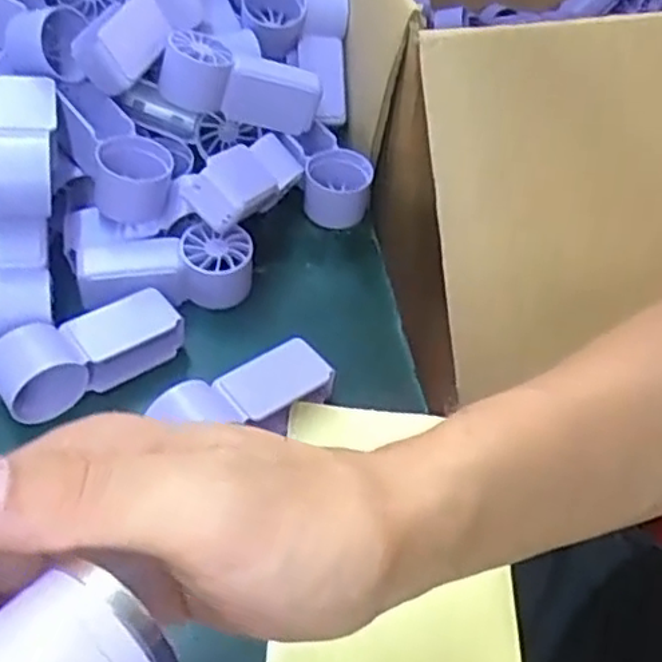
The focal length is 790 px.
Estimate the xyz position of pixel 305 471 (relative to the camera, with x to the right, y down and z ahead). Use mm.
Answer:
(-6, 35, 196)

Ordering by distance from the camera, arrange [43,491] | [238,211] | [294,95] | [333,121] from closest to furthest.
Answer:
[43,491] → [238,211] → [294,95] → [333,121]

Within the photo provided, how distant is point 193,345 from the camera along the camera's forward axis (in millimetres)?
428

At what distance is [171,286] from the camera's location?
41.9 cm

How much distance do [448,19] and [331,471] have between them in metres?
0.757

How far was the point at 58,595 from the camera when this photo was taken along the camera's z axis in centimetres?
16.4

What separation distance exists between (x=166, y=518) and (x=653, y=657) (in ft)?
1.183

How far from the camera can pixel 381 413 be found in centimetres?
40.1

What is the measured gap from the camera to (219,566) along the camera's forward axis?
6.94 inches

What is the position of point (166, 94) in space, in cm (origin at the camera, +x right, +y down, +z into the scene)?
(-9.5, -13.6, 45.1)

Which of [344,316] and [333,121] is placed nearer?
[344,316]

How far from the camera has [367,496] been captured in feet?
0.664

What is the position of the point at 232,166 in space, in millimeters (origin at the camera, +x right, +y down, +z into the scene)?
(-53, -88, 418)

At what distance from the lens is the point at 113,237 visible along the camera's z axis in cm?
42.2

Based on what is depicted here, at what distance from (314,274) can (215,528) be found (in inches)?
11.57

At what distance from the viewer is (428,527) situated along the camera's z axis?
0.214m

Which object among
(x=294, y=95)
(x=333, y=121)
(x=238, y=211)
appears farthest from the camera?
(x=333, y=121)

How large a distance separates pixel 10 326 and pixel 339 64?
0.266m

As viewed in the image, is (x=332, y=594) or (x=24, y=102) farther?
(x=24, y=102)

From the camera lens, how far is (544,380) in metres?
0.279

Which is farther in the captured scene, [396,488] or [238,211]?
[238,211]

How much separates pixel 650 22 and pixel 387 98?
143 millimetres

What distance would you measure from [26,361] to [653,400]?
0.893 feet
